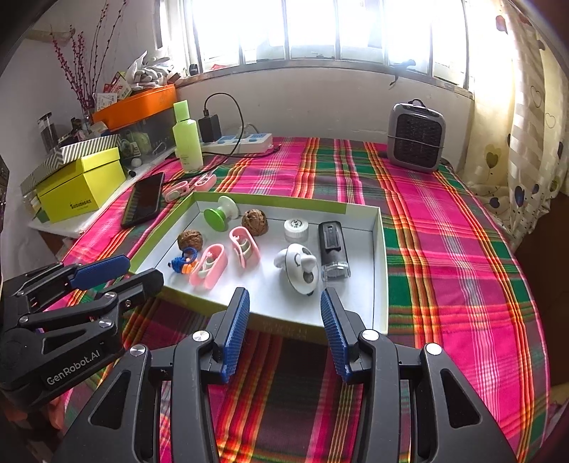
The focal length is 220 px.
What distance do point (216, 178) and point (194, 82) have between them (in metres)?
0.460

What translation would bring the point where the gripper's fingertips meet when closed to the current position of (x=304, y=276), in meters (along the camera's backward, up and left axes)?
(-0.050, 0.006, -0.017)

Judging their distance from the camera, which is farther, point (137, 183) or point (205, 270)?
point (137, 183)

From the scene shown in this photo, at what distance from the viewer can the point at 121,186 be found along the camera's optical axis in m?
0.441

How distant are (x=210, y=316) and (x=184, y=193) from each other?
24.9 centimetres

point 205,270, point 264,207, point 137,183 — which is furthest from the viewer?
point 137,183

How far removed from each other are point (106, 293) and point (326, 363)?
0.520ft

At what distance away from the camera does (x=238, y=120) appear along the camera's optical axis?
23.59 inches

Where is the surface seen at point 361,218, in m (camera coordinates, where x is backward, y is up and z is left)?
(-0.237, 0.024, -0.089)

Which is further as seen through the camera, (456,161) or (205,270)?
(456,161)

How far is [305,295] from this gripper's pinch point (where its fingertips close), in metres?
0.068

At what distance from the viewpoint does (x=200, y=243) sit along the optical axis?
23.3 cm

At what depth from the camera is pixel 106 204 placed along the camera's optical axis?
0.379 m

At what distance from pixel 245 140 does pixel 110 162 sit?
0.351 meters

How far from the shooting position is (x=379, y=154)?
1.412 ft

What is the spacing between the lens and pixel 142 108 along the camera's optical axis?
418 mm

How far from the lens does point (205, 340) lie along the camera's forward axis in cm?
7.4

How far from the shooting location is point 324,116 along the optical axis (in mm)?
552

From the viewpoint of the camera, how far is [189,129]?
362 mm

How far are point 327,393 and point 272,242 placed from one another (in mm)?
165

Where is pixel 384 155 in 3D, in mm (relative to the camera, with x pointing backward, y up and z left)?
(-426, 188, -226)

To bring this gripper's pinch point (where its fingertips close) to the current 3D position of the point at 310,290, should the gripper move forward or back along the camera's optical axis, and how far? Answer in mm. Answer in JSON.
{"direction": "forward", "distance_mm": 53}

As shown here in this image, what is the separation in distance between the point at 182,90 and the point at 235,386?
2.563 ft

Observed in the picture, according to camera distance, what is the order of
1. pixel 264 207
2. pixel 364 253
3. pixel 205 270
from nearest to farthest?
pixel 205 270, pixel 364 253, pixel 264 207

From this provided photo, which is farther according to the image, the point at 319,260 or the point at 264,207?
the point at 264,207

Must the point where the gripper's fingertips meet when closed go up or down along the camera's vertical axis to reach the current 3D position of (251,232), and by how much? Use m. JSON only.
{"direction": "up", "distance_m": 0.044}

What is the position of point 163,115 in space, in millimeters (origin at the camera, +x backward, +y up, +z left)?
(-530, 384, 371)
